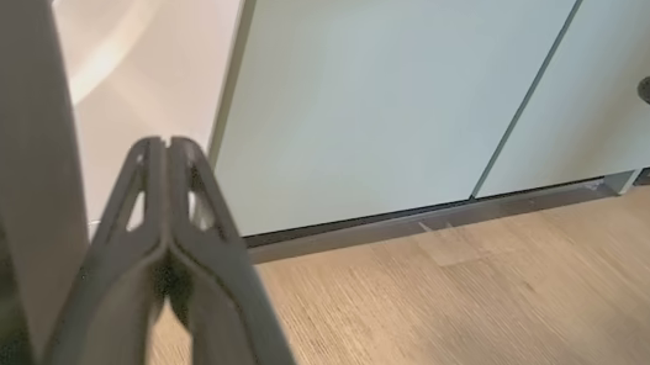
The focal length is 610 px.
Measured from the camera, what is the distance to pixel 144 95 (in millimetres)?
499

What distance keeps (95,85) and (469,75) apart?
422 millimetres

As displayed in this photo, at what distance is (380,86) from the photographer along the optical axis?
0.651 m

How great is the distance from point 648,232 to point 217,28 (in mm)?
891

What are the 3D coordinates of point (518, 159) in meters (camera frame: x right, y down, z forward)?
(0.252, -0.035, 0.910)

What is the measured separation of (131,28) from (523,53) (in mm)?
467

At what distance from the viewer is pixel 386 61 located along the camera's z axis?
2.056 ft

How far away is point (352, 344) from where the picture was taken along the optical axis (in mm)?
777

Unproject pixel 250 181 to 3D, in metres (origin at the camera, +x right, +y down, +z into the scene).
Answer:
(-0.078, 0.002, 0.657)

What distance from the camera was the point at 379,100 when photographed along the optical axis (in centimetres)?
66.6

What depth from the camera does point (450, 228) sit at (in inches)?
39.02

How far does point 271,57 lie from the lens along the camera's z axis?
542 millimetres

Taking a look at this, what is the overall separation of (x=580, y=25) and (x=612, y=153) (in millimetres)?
342

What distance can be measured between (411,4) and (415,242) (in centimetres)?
43.8

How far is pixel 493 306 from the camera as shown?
35.17 inches

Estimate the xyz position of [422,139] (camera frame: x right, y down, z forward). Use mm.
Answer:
(109, -50, 757)

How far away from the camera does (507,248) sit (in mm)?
993
